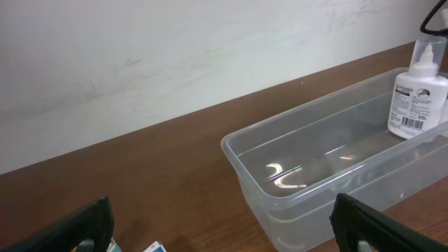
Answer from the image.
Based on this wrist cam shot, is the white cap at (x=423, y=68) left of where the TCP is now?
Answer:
No
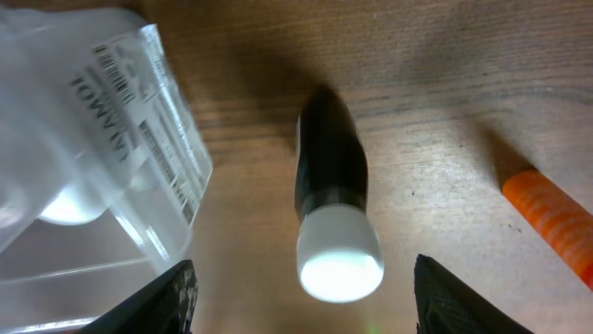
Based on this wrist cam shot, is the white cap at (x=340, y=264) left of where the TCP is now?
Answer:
No
